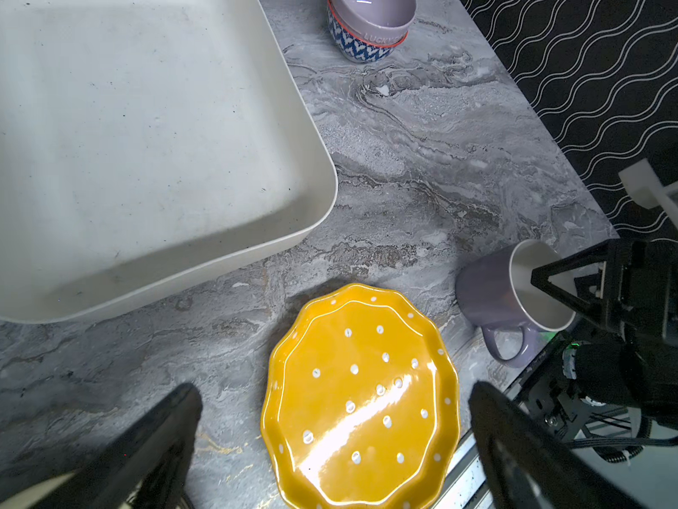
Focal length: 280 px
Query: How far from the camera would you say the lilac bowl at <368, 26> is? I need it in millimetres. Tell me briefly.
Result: 336 millimetres, roughly.
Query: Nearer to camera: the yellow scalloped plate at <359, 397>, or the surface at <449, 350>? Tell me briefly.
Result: The yellow scalloped plate at <359, 397>, by the look of it.
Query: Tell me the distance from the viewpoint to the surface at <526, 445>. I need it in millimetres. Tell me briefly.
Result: Its depth is about 74 millimetres.
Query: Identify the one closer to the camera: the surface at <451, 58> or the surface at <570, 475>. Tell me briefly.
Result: The surface at <570, 475> sits closer.
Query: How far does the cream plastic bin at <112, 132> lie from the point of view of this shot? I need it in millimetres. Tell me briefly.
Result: Its depth is about 284 millimetres.
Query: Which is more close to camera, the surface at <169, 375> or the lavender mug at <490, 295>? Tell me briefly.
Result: The surface at <169, 375> is closer.
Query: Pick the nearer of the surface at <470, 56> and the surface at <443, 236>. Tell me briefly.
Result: The surface at <443, 236> is closer.
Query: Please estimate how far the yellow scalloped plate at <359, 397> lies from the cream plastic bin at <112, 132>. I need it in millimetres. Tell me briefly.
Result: roughly 351 millimetres
